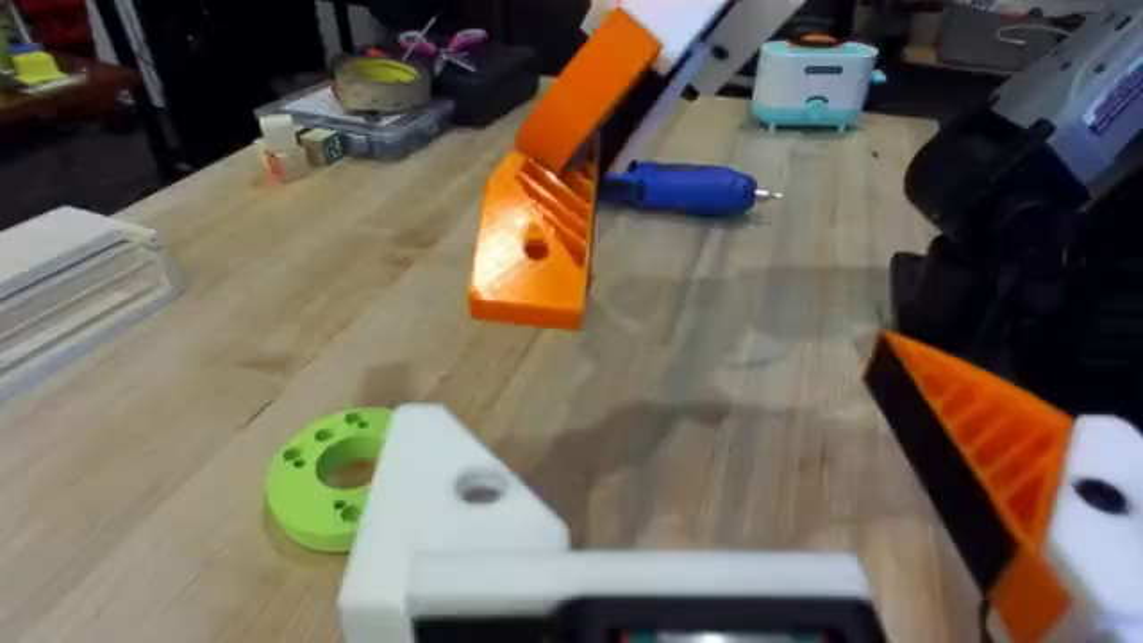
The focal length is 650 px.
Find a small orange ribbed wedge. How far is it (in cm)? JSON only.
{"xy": [533, 250], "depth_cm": 21.2}
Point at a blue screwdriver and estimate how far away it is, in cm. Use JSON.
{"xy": [688, 188], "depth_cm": 59.7}
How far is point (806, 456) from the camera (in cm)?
38.1
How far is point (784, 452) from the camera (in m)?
0.383
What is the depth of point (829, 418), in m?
0.405
